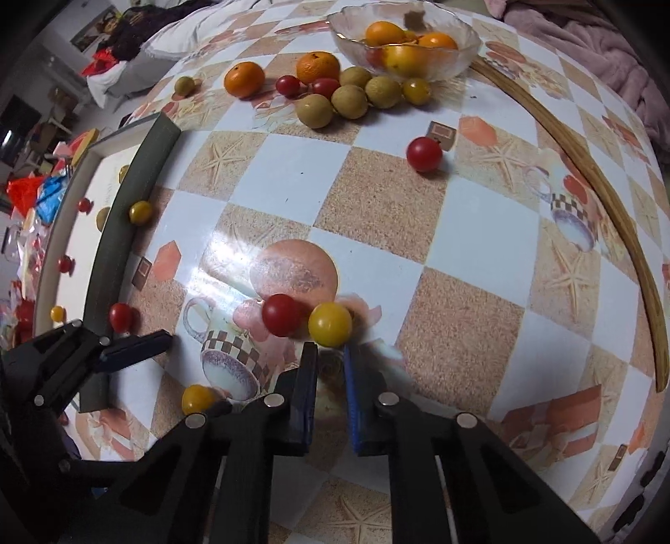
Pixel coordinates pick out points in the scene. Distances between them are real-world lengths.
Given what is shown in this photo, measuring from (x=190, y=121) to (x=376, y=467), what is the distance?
0.328 metres

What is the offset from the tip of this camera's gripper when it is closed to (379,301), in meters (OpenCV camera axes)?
(0.025, -0.028, 0.002)

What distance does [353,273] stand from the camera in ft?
0.447

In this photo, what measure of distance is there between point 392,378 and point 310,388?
5.3cm

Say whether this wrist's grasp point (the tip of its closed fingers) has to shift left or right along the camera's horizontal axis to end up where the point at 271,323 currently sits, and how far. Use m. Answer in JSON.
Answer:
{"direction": "left", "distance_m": 0.029}

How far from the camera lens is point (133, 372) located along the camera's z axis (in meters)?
0.157

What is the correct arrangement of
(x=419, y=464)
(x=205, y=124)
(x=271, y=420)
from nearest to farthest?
1. (x=419, y=464)
2. (x=271, y=420)
3. (x=205, y=124)

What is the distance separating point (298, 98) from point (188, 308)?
184 mm

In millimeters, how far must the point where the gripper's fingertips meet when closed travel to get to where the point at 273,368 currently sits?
34

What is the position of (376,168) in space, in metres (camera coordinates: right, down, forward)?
(0.029, -0.072, 0.145)

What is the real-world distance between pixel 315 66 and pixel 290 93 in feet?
0.107

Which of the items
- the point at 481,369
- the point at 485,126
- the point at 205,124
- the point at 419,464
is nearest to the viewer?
the point at 419,464

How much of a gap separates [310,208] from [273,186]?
32 mm

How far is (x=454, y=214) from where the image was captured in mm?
131

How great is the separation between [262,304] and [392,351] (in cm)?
7.6

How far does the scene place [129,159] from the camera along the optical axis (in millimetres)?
208

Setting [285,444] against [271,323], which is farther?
[271,323]

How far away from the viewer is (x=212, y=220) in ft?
0.531

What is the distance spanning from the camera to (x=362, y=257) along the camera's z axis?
0.449 feet

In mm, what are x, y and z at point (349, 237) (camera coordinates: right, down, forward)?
(12, -27, 140)

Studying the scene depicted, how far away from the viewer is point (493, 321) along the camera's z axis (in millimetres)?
116

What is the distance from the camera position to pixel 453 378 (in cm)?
11.6

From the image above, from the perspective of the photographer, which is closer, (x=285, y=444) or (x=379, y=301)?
(x=285, y=444)

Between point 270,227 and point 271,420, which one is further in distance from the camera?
point 270,227

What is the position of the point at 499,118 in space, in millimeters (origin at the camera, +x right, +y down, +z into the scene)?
(132, -129, 134)

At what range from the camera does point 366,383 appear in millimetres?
91

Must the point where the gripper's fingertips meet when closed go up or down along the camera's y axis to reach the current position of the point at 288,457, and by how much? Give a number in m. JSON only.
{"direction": "down", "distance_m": 0.063}
